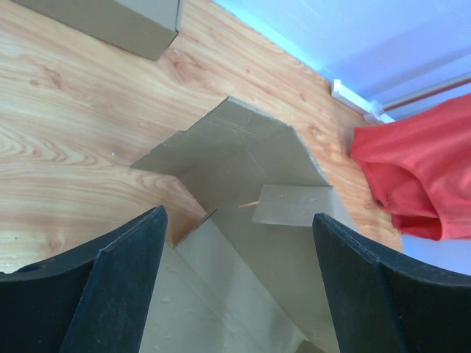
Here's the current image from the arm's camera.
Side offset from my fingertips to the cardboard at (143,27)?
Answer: Seen from the wrist camera, the cardboard at (143,27) is offset from the fingertips by 0.118 metres to the left.
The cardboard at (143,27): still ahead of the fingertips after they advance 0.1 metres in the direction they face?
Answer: yes
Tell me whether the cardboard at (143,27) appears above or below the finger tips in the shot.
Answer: In the shot, the cardboard at (143,27) is above the finger tips.
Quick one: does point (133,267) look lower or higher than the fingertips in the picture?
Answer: In the picture, point (133,267) appears lower than the fingertips.
